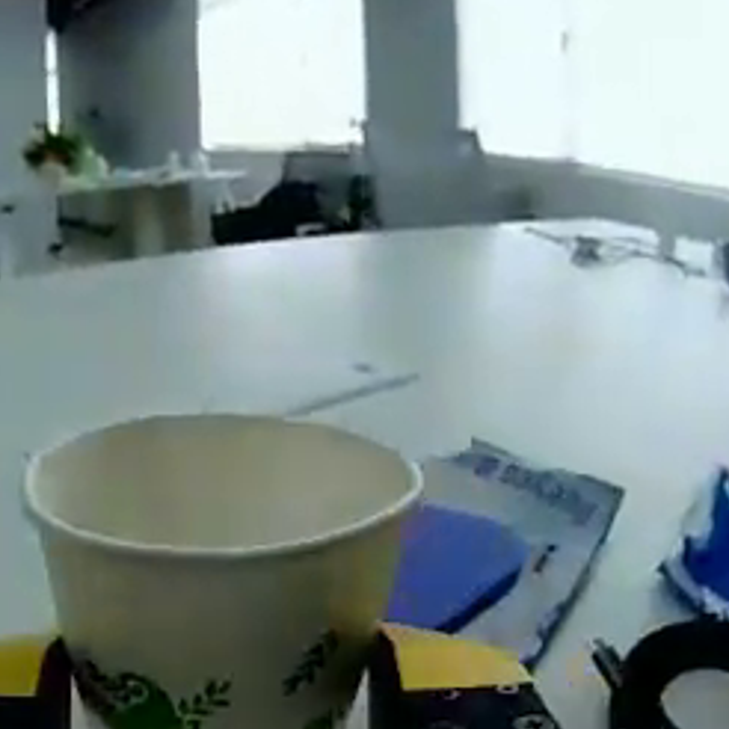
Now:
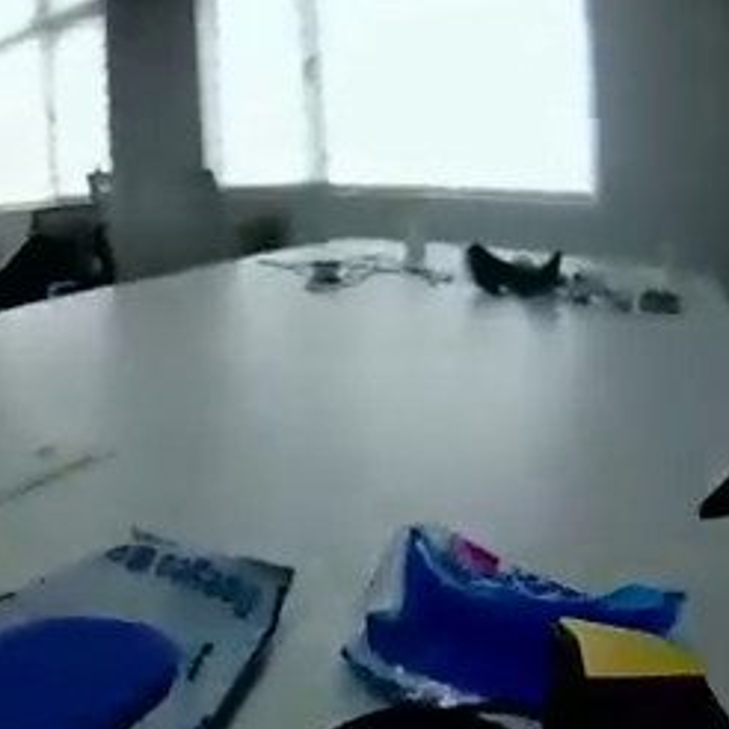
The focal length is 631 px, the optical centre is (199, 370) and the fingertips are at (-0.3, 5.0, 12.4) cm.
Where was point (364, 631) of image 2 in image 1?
[680, 552]
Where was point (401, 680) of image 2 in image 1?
[705, 597]
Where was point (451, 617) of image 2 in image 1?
out of view
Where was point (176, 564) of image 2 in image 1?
[519, 474]
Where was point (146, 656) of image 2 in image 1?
[502, 548]
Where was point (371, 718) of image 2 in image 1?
[686, 624]
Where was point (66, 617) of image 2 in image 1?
[427, 507]
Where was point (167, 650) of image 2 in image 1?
[517, 546]
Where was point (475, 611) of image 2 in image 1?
out of view
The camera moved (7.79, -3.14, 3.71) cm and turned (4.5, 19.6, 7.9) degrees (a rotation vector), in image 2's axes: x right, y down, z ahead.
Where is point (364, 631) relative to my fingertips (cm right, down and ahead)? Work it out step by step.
Same point in image 1: (680, 552)
Lens distortion: significant, but it mostly cancels in the depth
With the camera's turn undone = (680, 552) rotated by (-4.5, -19.6, -7.9) degrees = (426, 526)
Parallax in y = 526 − 631 = -105 px
Pixels from centre = 526 − 370 = 156 px
Depth = (focal length × move down − pixels from centre × move ahead) / parallax = (631 × (-3.14) − 156 × 3.71) / (-105) = (-1981.34 − 578.76) / (-105) = -2560.1 / (-105) = 24.4 cm
Right of the camera ≈ 7.0 cm
Down from the camera ≈ 11.0 cm
Offset = (right, down, depth) − fingertips = (7.0, 11.0, 24.4) − (-0.3, 5.0, 12.4) = (7.3, 6.0, 12.0) cm
Between the fingers? no
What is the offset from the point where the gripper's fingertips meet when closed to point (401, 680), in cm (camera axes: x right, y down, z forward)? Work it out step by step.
Same point in image 1: (705, 597)
Lens distortion: significant, but it mostly cancels in the depth
With the camera's turn undone = (705, 597) rotated by (-4.5, -19.6, -7.9) degrees = (449, 559)
Parallax in y = 559 − 680 = -121 px
Pixels from centre = 559 − 370 = 189 px
Depth = (focal length × move down − pixels from centre × move ahead) / parallax = (631 × (-3.14) − 189 × 3.71) / (-121) = (-1981.34 − 701.19) / (-121) = -2682.53 / (-121) = 22.2 cm
Right of the camera ≈ 8.1 cm
Down from the camera ≈ 12.4 cm
Offset = (right, down, depth) − fingertips = (8.1, 12.4, 22.2) − (-0.3, 5.0, 12.4) = (8.4, 7.4, 9.8) cm
Between the fingers? no
